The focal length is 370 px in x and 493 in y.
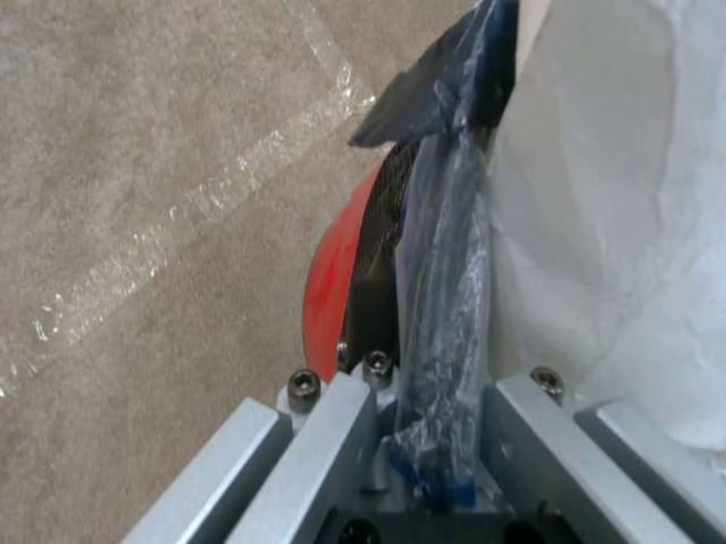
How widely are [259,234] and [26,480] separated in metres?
0.276

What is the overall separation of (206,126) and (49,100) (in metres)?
0.168

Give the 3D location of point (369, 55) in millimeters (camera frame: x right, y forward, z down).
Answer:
(15, 612, -266)

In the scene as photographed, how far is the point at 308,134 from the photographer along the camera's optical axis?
0.528 meters

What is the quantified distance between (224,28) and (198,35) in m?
0.039

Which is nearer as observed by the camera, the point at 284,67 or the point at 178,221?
the point at 178,221

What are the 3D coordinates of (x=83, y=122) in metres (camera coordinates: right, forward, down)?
(-0.322, 0.428, -0.129)

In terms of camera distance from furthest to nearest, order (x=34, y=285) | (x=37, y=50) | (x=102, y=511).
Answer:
(x=37, y=50) > (x=34, y=285) > (x=102, y=511)

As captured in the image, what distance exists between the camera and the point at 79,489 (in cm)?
33.3

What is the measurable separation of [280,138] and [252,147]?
41mm

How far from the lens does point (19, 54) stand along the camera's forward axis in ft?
1.428

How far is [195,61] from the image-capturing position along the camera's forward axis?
0.500m

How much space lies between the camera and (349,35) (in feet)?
2.007

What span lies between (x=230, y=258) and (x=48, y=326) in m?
0.178

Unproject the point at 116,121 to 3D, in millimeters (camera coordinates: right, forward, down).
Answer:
(-292, 441, -133)

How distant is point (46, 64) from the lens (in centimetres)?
43.8

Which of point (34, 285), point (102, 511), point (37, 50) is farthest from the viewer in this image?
point (37, 50)

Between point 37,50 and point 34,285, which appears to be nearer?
point 34,285

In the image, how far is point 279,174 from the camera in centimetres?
49.1

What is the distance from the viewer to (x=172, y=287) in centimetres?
40.6

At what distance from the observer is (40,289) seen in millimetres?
368

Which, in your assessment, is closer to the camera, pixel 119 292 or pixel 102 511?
pixel 102 511

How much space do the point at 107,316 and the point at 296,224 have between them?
21.9cm
